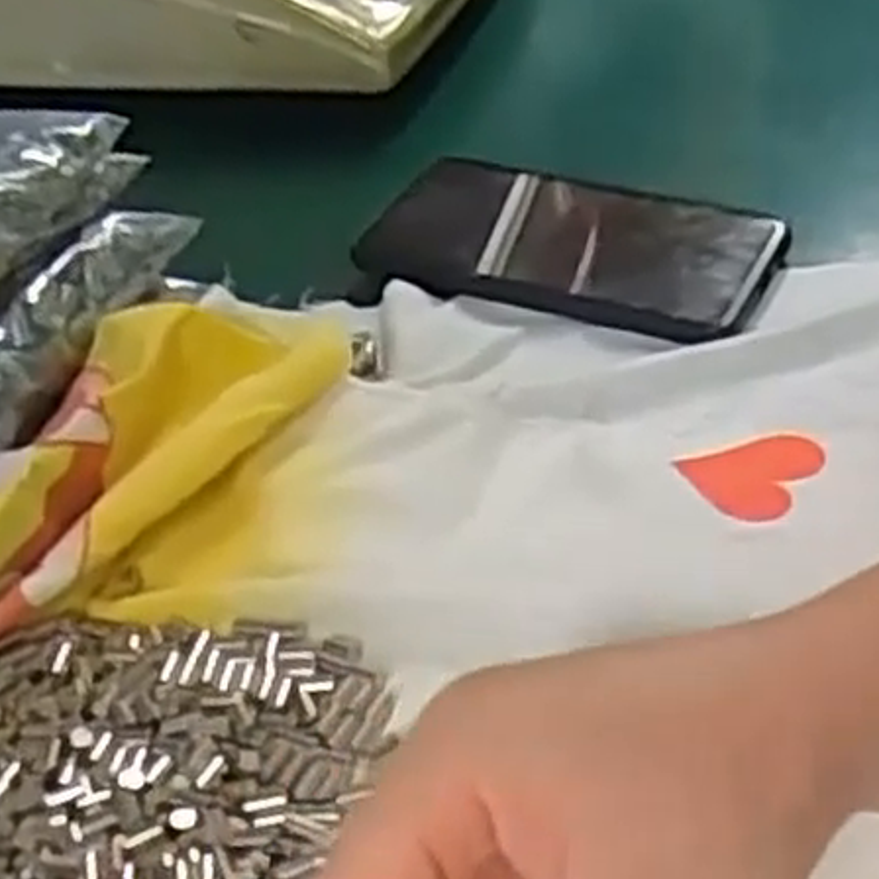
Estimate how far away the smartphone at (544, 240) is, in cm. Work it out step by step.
Edges: (379, 215), (769, 287)
Actual size across the line of sight ~ 15.8 cm
Apparent size = sqrt((769 - 379)**2 + (287 - 215)**2) = 397 px
Focal length ~ 1410 px
Distance from the camera = focal length * actual size / apparent size = 1410 * 15.8 / 397 = 56.1 cm
